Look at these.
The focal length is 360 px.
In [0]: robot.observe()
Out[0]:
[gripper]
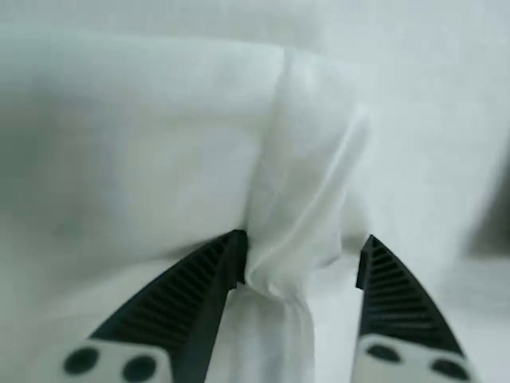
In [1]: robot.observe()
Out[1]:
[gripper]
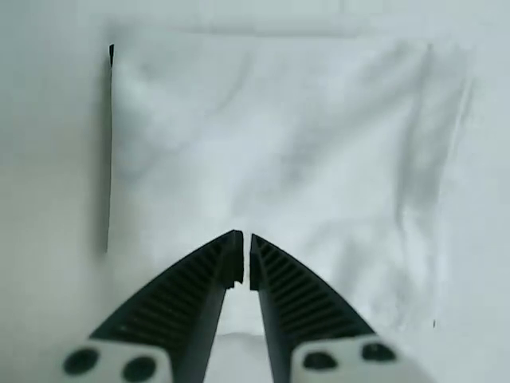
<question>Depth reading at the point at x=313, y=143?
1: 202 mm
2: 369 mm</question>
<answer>1</answer>
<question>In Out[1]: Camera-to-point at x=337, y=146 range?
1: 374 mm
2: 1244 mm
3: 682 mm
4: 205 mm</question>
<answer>4</answer>
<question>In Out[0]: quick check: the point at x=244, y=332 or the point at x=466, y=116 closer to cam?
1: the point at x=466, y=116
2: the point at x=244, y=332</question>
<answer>1</answer>
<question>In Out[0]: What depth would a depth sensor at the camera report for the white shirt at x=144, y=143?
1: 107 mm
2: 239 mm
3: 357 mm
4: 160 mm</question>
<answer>1</answer>
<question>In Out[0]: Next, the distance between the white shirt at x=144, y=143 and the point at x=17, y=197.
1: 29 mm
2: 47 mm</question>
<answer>2</answer>
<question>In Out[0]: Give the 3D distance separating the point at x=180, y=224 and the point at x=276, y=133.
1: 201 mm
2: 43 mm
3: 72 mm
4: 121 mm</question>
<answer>2</answer>
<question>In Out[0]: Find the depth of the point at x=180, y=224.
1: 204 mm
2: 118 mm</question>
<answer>2</answer>
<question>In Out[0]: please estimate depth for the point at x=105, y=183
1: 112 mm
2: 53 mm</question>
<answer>1</answer>
